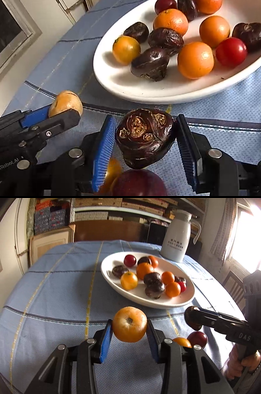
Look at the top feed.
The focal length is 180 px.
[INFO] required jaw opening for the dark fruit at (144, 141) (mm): 40
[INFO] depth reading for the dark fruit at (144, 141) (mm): 105
